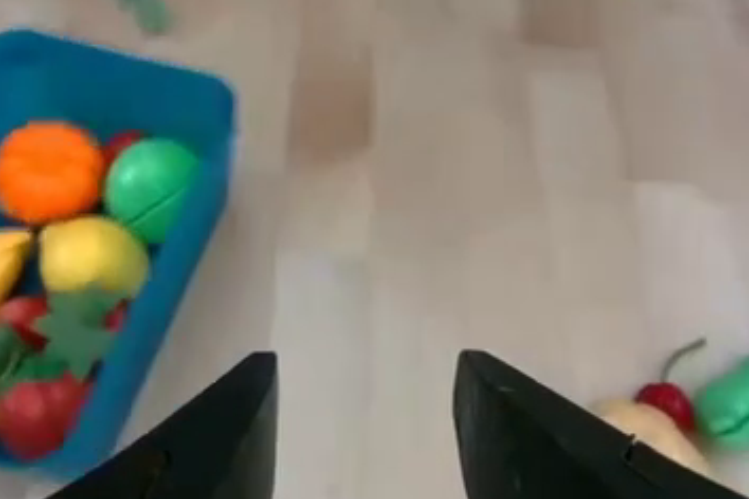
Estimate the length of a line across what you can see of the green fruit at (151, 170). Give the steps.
Actual size ≈ 4.4 cm
Edges: (130, 229), (164, 137)
Size in pixels = √((164 - 130)² + (229 - 137)²) = 98 px
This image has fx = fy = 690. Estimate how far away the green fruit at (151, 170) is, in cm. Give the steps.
Depth = focal length × actual size / size in pixels = 690 × 4.4 / 98 = 31.0 cm
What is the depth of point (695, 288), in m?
0.337
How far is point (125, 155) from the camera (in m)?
0.312
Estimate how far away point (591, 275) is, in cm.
33.9
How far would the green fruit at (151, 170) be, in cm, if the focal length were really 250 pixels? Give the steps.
Depth = focal length × actual size / size in pixels = 250 × 4.4 / 98 = 11.2 cm
